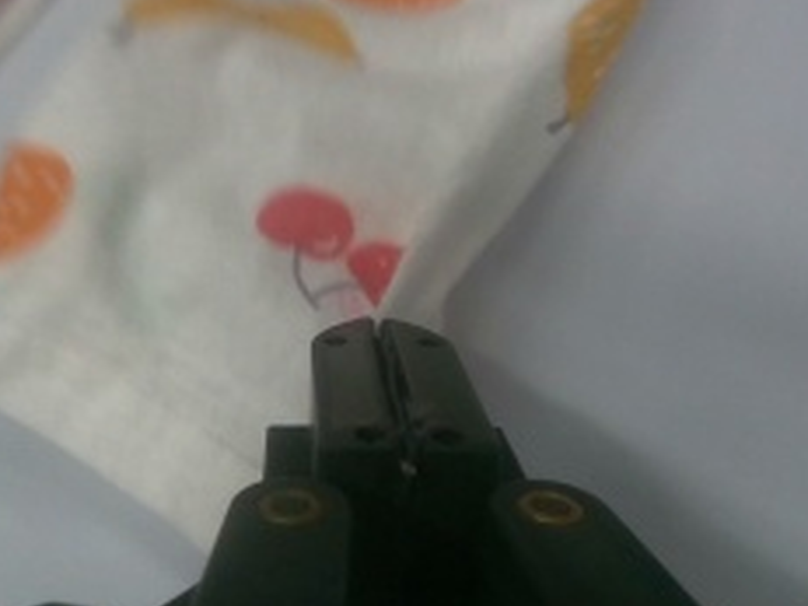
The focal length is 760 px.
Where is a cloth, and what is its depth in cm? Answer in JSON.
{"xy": [281, 148], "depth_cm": 13.5}
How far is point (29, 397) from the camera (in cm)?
13.7
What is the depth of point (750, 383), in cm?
13.2
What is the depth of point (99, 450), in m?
0.131
